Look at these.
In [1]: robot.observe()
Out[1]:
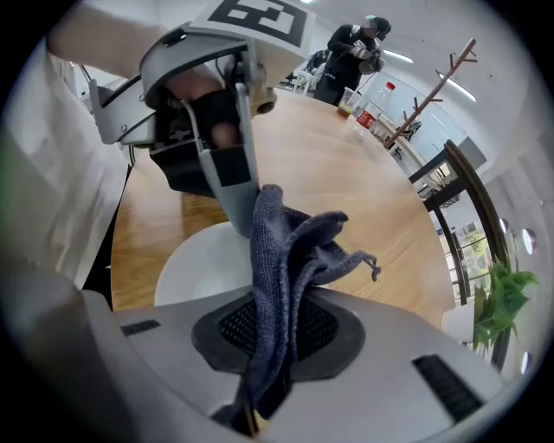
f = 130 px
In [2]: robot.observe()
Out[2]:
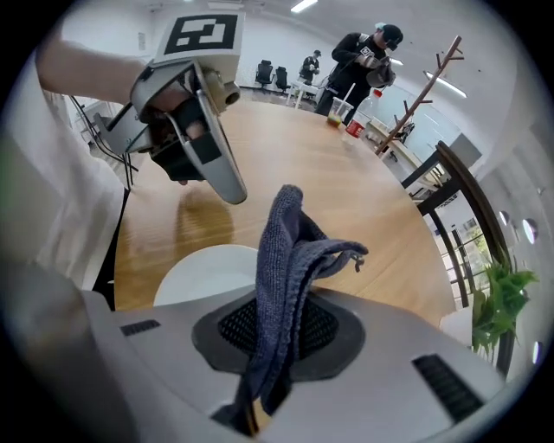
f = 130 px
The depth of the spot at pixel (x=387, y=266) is 18.9 centimetres.
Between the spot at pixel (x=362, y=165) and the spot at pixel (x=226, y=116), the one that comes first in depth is the spot at pixel (x=226, y=116).
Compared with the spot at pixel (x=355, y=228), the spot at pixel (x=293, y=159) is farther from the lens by 5.2 centimetres.
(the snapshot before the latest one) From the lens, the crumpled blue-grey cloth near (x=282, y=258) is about 8.5 centimetres away.
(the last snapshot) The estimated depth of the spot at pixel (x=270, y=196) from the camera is 19.6 centimetres.
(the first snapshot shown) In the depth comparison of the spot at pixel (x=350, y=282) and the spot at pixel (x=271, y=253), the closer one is the spot at pixel (x=271, y=253).
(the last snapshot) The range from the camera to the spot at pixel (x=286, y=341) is 7.1 centimetres.
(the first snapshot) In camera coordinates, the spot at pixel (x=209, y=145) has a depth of 6.7 centimetres.
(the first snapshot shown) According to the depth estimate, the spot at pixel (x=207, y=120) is 5.9 centimetres from the camera.
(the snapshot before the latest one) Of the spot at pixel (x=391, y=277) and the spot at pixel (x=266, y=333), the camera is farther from the spot at pixel (x=391, y=277).
